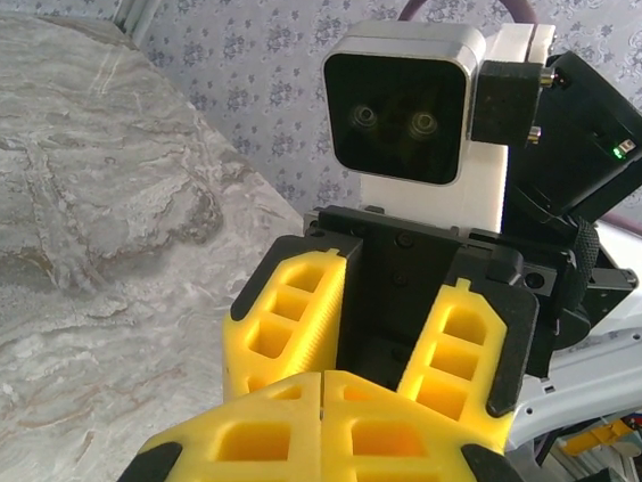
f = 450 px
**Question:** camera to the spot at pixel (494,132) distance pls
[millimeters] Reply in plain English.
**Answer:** The z-distance from the camera to the spot at pixel (494,132) is 126mm.

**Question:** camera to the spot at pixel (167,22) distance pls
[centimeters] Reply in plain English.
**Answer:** The distance between the lens and the spot at pixel (167,22) is 78.7cm.

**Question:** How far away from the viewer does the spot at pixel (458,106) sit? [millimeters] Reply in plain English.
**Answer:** The camera sees the spot at pixel (458,106) at a depth of 123mm.

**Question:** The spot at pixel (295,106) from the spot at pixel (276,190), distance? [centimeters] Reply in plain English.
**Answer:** The spot at pixel (295,106) and the spot at pixel (276,190) sit about 14.8cm from each other.

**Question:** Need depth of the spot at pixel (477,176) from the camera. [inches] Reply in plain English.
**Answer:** The camera is separated from the spot at pixel (477,176) by 5.7in.

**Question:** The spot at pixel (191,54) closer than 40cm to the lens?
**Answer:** no

